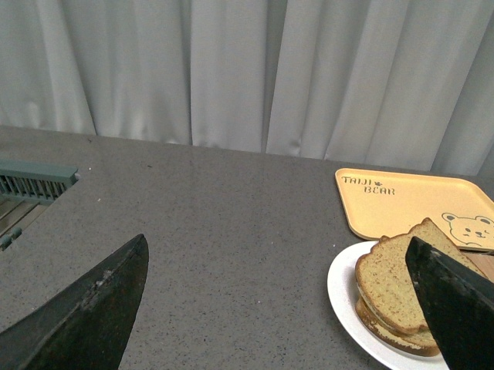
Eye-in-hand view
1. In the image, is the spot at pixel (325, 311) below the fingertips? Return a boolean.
True.
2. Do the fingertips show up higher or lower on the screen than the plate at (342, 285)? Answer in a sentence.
In the 2D image, the fingertips appear higher than the plate at (342, 285).
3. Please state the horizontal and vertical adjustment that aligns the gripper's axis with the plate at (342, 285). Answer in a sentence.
To center the plate at (342, 285) on the tool axis, the gripper moves 11.5 cm to the right and 24.2 cm down.
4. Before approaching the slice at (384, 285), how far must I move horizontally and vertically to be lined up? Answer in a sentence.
For the TCP to aim directly at the slice at (384, 285), the required in-plane correction is 15.5 cm to the right and 21.6 cm down.
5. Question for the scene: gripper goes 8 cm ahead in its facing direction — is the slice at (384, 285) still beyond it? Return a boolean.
True
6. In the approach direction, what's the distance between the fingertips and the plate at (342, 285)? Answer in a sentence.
The remaining forward travel before the fingers are even with the plate at (342, 285) is 20.5 cm.
